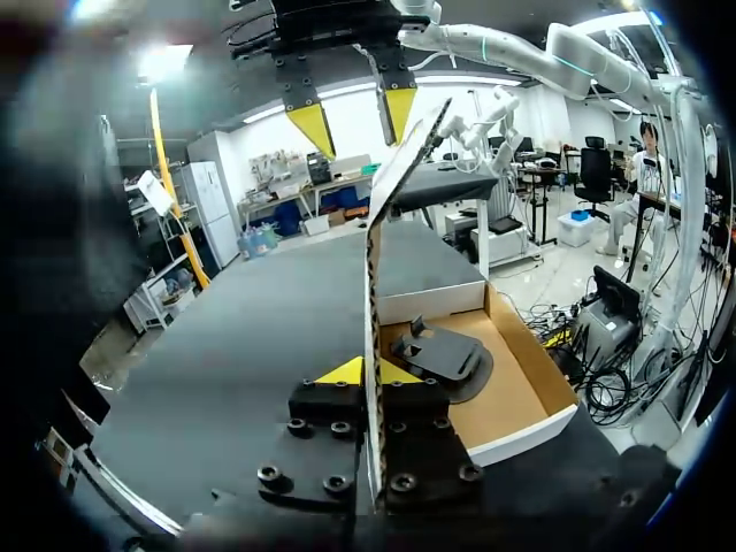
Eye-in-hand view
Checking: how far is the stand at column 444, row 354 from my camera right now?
8 in
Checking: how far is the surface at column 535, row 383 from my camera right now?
6 in
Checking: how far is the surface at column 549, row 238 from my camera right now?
79 in
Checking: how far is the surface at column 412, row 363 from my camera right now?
8 in
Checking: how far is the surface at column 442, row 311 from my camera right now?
11 in
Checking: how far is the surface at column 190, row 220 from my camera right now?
124 in
